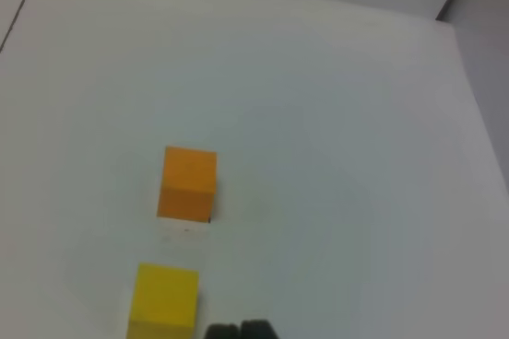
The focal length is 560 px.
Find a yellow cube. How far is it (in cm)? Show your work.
Location: (163, 304)
Opposite edges: (132, 303), (197, 311)
Size in pixels = sqrt((197 - 132)^2 + (311 - 303)^2) = 65 px
Real size: about 4.2 cm
Depth = focal length * real size / size in pixels = 560 * 4.2 / 65 = 36.2 cm
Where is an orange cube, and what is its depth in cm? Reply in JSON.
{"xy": [187, 181], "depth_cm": 41.7}
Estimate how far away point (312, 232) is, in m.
0.47
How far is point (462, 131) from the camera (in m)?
0.59
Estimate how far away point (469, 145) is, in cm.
57.7
